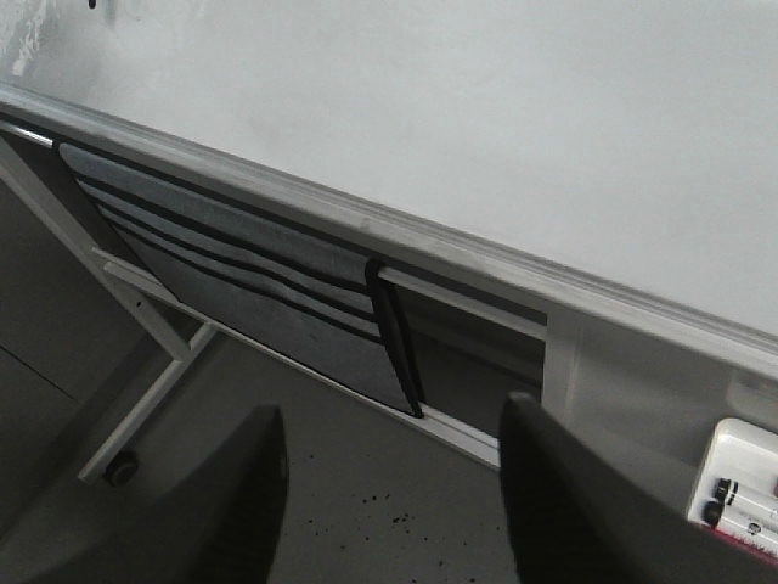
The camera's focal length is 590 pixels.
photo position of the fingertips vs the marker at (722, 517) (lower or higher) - higher
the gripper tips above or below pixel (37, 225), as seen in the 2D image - below
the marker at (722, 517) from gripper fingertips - 0.313 meters
